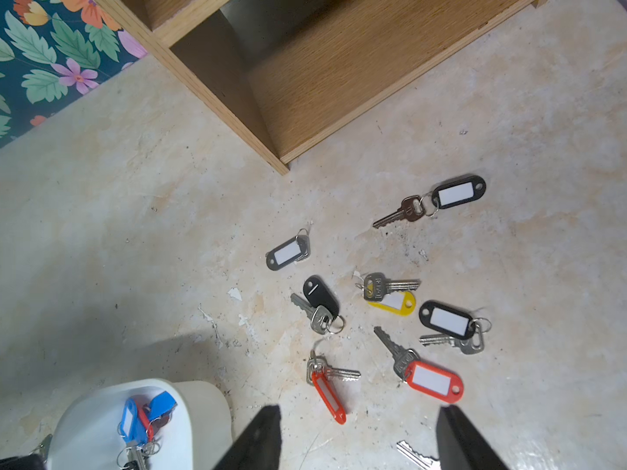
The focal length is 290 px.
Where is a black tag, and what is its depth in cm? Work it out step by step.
Position in the image: (315, 289)
Endpoints: (307, 280), (335, 317)
Span in the image = √((335 − 307)² + (317 − 280)²) = 46 px
True span ≈ 4.7 cm
Distance = focal length × true span ÷ span in the image = 290 × 4.7 ÷ 46 = 29.6 cm
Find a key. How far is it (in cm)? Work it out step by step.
Position in the image: (411, 211)
Endpoints: (372, 223), (422, 205)
Span in the image = √((422 − 372)² + (223 − 205)²) = 53 px
True span ≈ 5.1 cm
Distance = focal length × true span ÷ span in the image = 290 × 5.1 ÷ 53 = 27.9 cm
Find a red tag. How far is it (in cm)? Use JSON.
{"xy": [440, 383], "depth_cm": 24.8}
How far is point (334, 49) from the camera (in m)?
0.344
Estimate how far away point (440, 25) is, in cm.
31.1
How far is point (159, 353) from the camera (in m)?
0.343
